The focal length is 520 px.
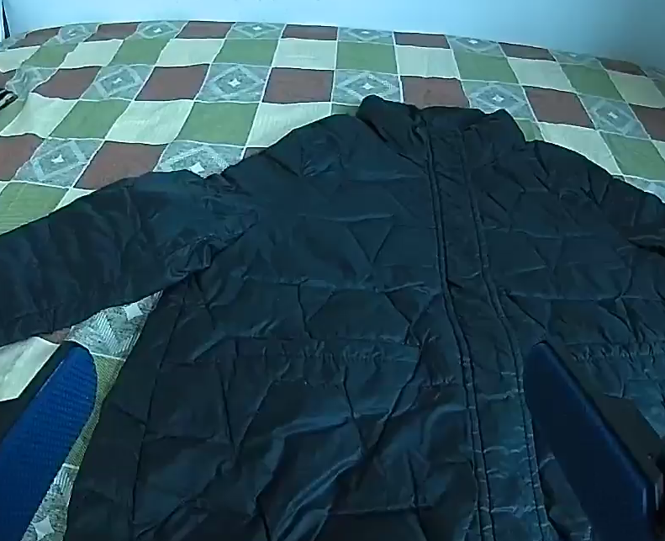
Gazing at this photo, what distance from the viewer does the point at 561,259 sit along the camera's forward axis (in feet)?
1.58

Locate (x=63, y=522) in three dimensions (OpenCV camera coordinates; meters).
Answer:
(-0.184, 0.185, 0.301)

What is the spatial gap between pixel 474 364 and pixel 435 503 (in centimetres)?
12.0

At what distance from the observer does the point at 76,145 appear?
62.0 cm

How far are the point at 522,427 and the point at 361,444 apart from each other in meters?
0.12

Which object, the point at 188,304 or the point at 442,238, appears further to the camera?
the point at 442,238

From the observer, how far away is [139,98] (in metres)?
0.70

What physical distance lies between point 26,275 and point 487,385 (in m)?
0.41

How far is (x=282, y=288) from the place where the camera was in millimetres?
443

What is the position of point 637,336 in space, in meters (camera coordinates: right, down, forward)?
(0.272, 0.067, 0.408)

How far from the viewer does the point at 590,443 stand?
0.09m

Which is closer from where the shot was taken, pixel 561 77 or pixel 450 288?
pixel 450 288

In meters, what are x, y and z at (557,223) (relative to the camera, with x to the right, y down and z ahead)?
(0.241, -0.045, 0.521)

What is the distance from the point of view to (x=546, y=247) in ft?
1.62

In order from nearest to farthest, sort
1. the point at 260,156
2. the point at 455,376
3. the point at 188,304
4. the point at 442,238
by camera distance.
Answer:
the point at 455,376 < the point at 188,304 < the point at 442,238 < the point at 260,156

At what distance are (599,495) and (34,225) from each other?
54.3 centimetres

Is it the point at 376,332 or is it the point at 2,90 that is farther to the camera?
the point at 2,90

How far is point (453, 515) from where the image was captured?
29.4 centimetres

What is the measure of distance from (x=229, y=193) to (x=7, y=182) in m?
0.31

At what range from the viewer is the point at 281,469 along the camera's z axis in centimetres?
32.1

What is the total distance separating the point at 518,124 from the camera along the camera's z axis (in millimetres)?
680

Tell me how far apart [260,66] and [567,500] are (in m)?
0.72

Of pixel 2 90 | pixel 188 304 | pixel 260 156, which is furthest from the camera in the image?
pixel 2 90
